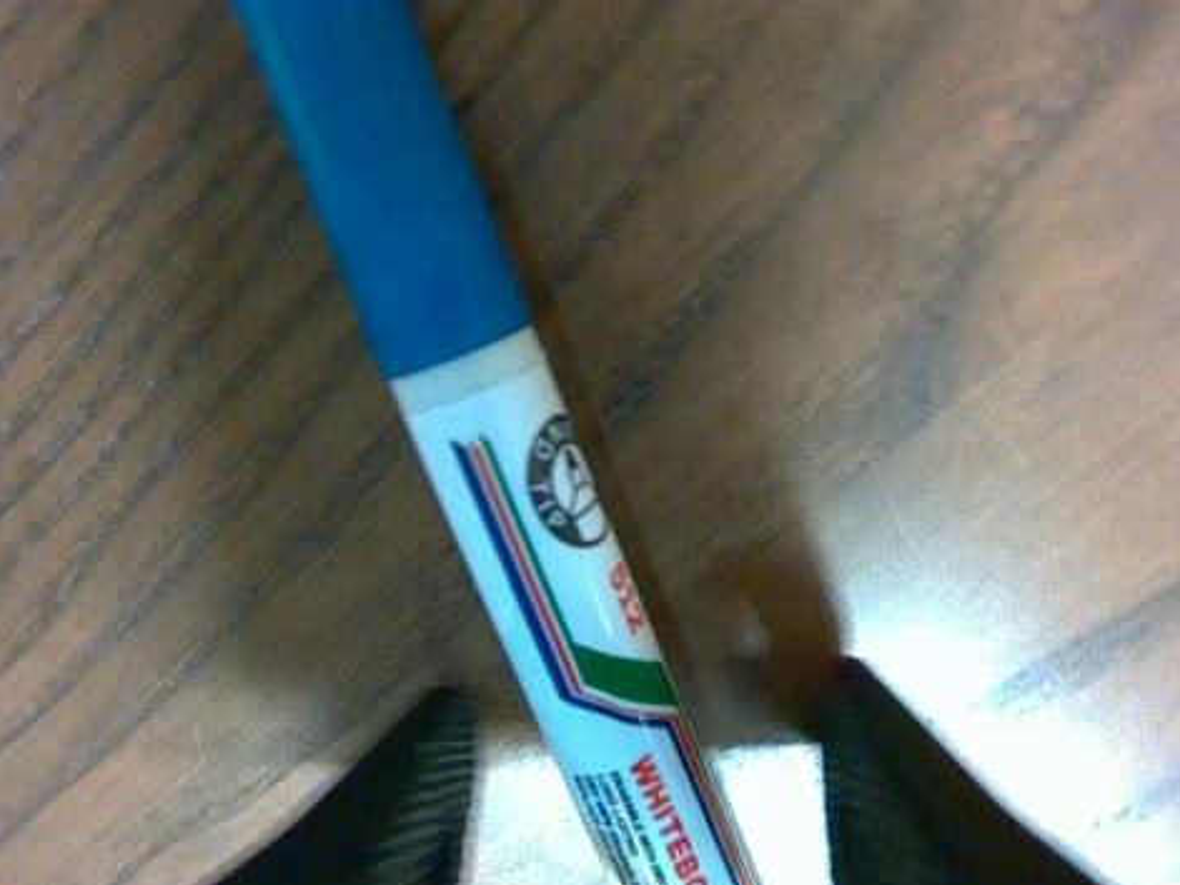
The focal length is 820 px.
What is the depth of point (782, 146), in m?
0.083
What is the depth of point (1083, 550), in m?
0.093
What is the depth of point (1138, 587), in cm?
9.5
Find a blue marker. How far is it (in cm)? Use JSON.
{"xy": [359, 99], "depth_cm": 6.9}
